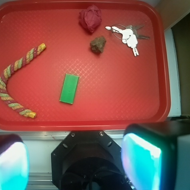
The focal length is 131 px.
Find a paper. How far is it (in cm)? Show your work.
Location: (90, 18)
Opposite edges: (81, 26), (99, 9)
Span in pixels = sqrt((99 - 81)^2 + (26 - 9)^2) = 25 px
Real span ≈ 5.2 cm
Depth = focal length * real span / span in pixels = 131 * 5.2 / 25 = 27.2 cm
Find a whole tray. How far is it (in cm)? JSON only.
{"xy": [162, 79], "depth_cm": 28.7}
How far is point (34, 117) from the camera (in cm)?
27.5
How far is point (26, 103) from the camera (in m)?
0.283
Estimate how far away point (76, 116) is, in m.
0.285
